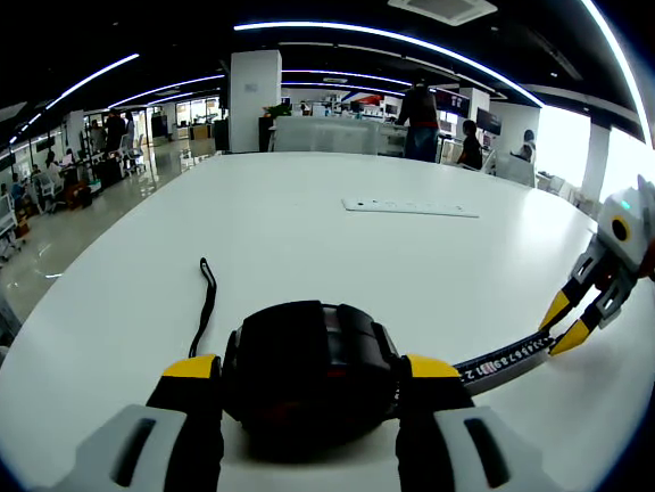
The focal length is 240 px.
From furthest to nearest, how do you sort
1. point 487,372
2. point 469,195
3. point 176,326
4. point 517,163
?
point 517,163 > point 469,195 > point 176,326 > point 487,372

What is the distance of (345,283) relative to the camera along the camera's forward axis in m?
0.241

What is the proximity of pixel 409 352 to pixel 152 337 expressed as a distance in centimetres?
21.5

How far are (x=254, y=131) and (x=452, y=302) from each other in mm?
5196

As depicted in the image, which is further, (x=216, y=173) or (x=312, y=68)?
(x=312, y=68)

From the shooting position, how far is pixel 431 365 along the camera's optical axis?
0.286 feet

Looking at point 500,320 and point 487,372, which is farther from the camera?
point 500,320

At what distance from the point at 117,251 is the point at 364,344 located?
0.366 metres

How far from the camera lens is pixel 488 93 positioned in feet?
14.820

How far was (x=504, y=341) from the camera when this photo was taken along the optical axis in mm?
171

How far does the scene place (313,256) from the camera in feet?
0.911

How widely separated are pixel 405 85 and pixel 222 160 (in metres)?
6.498

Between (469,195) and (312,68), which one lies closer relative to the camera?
(469,195)

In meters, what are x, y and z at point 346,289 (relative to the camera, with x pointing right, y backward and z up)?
(0.018, -0.232, -0.043)

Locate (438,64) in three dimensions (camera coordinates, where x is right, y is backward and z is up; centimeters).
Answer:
(263.1, -395.8, 423.5)

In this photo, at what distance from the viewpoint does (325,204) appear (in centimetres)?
42.3

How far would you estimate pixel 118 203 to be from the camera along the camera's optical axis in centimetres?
226.3

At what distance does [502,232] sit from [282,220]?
0.419 m

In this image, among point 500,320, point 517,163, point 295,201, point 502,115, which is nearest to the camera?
point 500,320

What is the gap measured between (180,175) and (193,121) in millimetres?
5918

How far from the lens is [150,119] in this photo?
4.280 m

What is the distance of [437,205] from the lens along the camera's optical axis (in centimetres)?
46.9

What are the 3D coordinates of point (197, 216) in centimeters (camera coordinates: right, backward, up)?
(-21.6, -35.5, 4.9)
